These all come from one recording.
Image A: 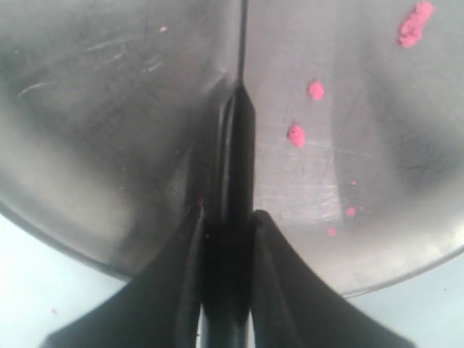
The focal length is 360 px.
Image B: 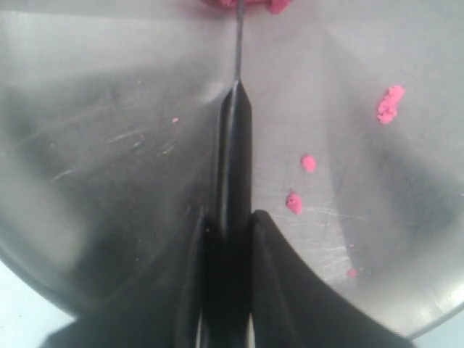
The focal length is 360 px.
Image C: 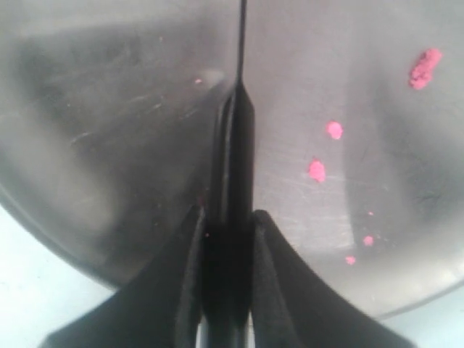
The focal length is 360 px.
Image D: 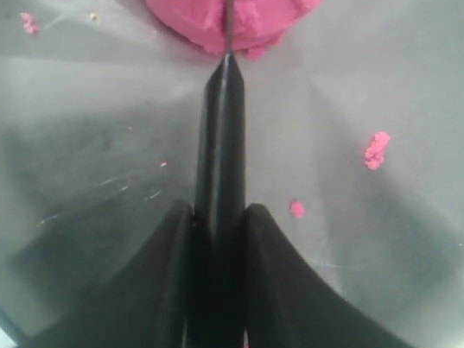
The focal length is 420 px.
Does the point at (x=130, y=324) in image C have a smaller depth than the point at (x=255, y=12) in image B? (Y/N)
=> Y
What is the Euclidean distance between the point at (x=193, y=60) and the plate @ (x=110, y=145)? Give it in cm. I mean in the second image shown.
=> 4.2
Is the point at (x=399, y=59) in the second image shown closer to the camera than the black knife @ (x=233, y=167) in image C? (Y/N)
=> N
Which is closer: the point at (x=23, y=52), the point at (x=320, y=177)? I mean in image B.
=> point at (x=23, y=52)
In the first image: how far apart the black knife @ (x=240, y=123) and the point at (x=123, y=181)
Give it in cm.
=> 4.4
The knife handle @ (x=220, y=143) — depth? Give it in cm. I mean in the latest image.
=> 11.4
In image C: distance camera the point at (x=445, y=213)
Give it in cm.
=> 15.4
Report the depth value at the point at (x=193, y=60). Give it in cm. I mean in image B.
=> 12.8
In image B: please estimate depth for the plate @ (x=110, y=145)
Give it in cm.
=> 12.6
